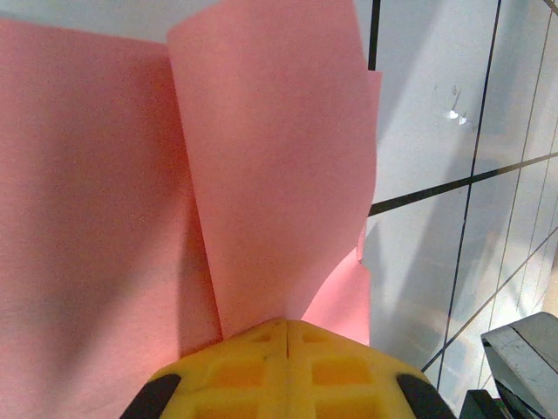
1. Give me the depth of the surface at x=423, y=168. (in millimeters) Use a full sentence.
The z-distance from the camera to the surface at x=423, y=168 is 135 mm.
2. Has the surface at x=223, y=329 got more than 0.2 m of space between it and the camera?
No.
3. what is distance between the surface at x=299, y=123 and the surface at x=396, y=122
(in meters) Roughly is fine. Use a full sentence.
Measured in 3D, the distance from the surface at x=299, y=123 to the surface at x=396, y=122 is 0.05 m.
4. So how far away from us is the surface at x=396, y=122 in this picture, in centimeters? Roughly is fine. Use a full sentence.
In this image, the depth of the surface at x=396, y=122 is roughly 11 cm.
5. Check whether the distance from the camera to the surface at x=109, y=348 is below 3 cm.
No.
